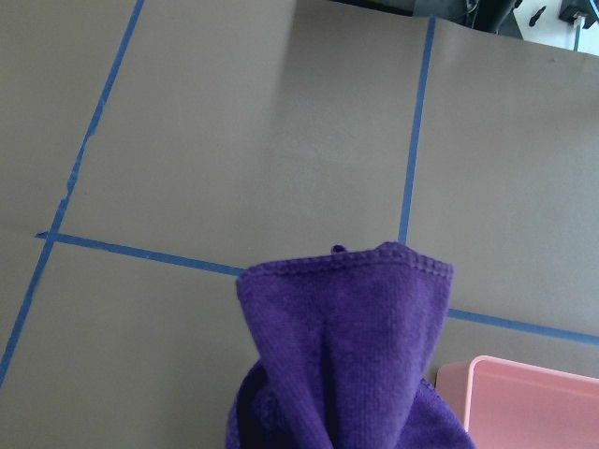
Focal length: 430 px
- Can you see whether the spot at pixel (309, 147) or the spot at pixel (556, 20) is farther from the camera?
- The spot at pixel (556, 20).
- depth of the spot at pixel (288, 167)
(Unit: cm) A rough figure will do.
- 55 centimeters.
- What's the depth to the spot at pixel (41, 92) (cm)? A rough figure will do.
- 56 centimeters.
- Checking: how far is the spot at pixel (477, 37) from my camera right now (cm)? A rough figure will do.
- 62 centimeters.
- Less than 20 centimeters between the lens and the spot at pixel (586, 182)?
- No.
